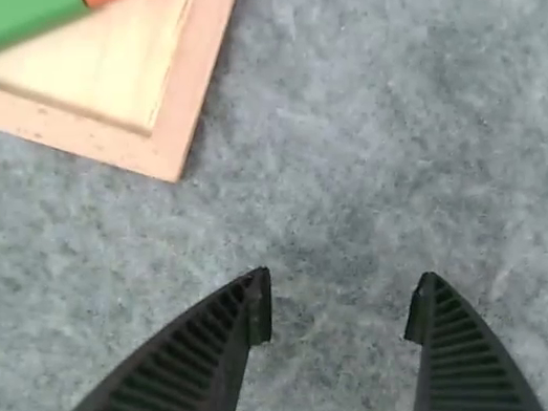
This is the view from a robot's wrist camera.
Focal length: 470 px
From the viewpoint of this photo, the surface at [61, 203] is 12.7 cm away.
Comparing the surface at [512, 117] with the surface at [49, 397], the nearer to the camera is the surface at [49, 397].
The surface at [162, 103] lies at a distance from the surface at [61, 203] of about 3.8 cm.
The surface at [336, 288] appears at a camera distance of 14.3 cm.
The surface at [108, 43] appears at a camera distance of 12.4 cm.
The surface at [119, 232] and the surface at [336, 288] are 6.4 cm apart.
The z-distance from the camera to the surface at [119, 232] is 13.1 cm.
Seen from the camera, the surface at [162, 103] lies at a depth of 12.3 cm.
